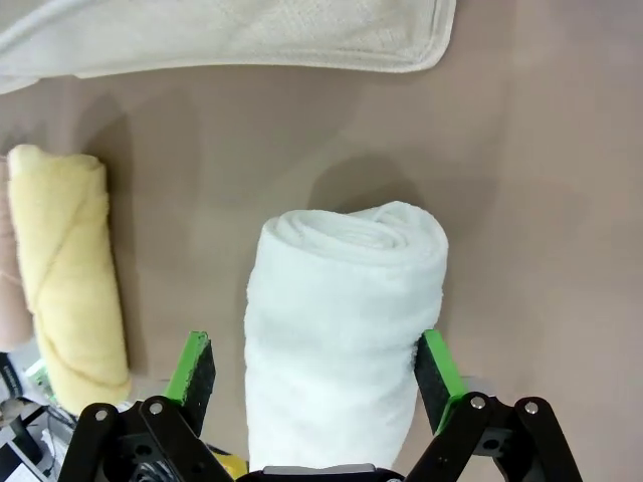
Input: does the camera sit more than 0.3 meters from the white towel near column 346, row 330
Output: no
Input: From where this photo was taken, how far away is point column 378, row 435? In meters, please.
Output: Depth: 0.147 meters.
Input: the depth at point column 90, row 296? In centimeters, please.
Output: The depth is 22.8 centimeters.
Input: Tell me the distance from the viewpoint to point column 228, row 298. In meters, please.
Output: Maybe 0.235 meters.
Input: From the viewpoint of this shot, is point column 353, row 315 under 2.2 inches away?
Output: no
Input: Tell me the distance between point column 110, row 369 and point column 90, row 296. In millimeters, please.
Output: approx 70 millimeters
